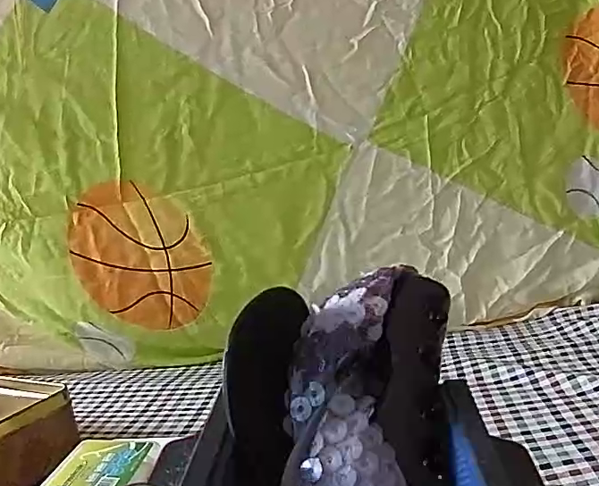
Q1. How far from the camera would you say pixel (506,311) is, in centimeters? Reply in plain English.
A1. Pixel (506,311) lies at roughly 54.1 cm from the camera.

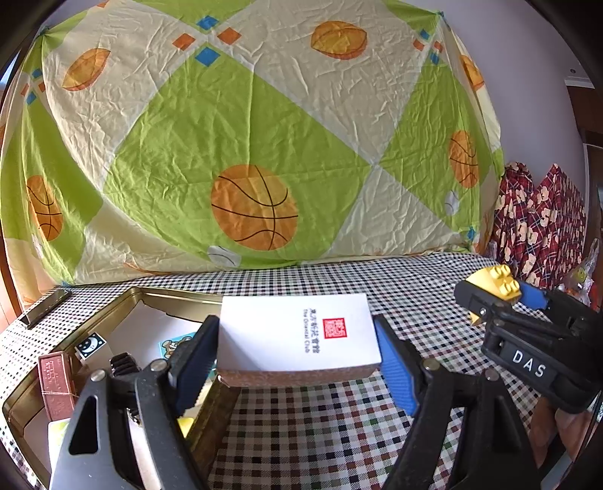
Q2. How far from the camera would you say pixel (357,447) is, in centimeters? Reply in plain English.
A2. Pixel (357,447) lies at roughly 12.7 cm from the camera.

